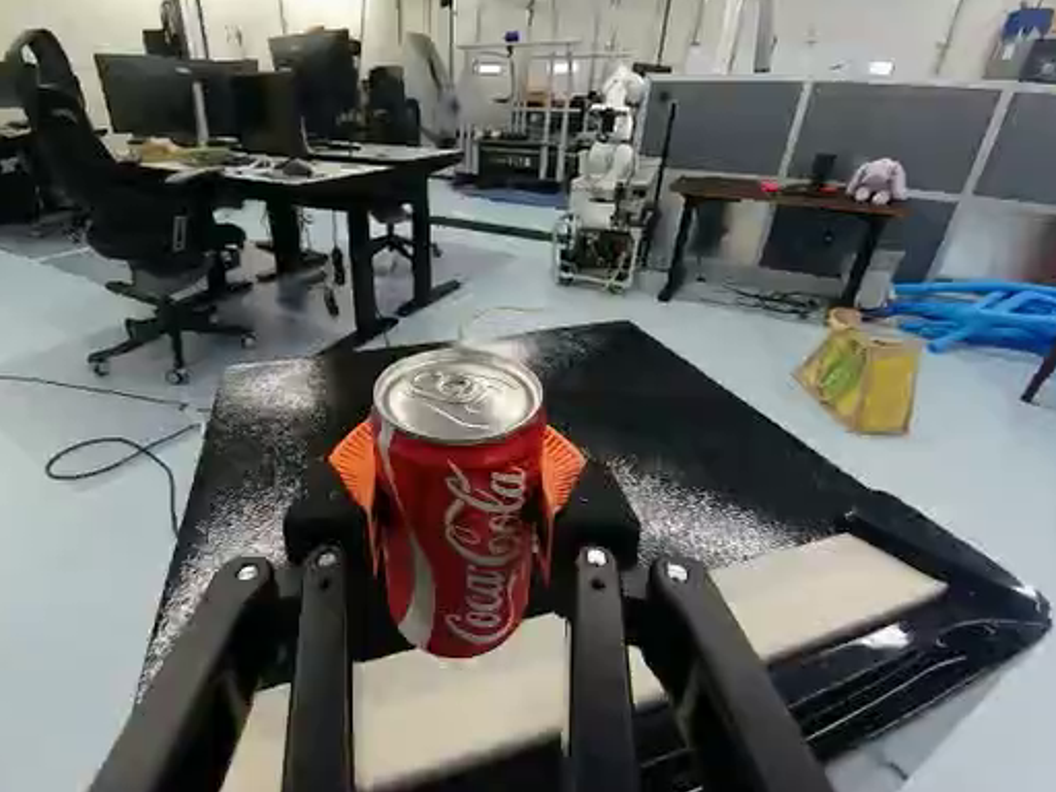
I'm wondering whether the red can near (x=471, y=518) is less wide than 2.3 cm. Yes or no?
No.
